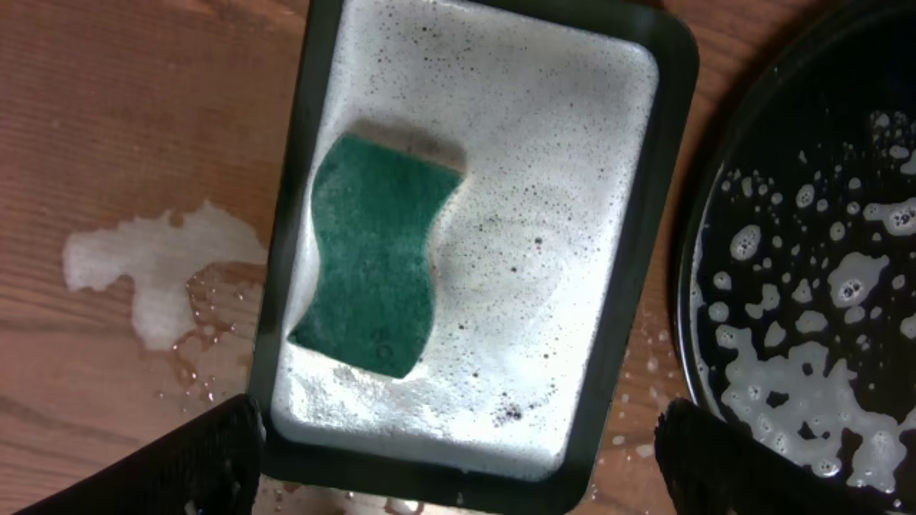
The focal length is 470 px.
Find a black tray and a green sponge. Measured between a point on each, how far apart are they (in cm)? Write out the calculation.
Black tray: at (307, 464), depth ≈ 25.4 cm
Green sponge: at (382, 190), depth ≈ 23.1 cm
Difference across the image ≈ 15.3 cm
Depth difference = 25.4 − 23.1 = 2.3 cm
Distance = √(difference across the image² + depth difference²) = √(15.3² + 2.3²) = 15.5 cm
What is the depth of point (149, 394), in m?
0.270
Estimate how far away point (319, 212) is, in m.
0.234
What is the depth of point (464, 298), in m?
0.263
